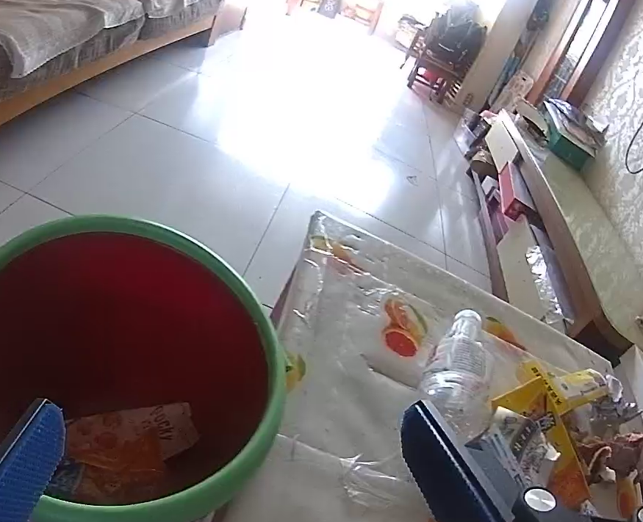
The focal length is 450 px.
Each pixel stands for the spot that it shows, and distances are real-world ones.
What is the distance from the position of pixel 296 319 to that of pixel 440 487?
0.314 m

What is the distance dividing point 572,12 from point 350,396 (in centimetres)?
303.1

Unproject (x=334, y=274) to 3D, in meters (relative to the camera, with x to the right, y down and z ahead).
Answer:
(0.014, 0.014, 0.468)

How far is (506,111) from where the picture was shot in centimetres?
202.7

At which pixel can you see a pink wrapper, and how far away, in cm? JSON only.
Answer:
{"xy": [153, 427], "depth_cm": 36.0}

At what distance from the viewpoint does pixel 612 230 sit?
1434mm

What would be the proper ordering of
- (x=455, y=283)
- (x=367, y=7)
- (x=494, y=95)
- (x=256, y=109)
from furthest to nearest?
1. (x=367, y=7)
2. (x=494, y=95)
3. (x=256, y=109)
4. (x=455, y=283)

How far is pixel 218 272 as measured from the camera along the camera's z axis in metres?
0.347

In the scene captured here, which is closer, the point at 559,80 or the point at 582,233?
the point at 582,233

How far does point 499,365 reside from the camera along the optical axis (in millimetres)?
487

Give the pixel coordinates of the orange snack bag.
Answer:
[115, 462]

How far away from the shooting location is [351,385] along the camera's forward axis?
37.3 cm

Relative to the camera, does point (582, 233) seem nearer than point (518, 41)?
Yes

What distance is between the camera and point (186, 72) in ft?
6.047

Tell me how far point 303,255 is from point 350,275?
0.055 meters

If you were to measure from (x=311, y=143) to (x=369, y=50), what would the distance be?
258.0 centimetres

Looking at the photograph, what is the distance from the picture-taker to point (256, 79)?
208.7 cm

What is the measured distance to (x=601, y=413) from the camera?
19.19 inches

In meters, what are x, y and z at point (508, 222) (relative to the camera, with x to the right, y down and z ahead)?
(0.698, -0.146, 1.568)
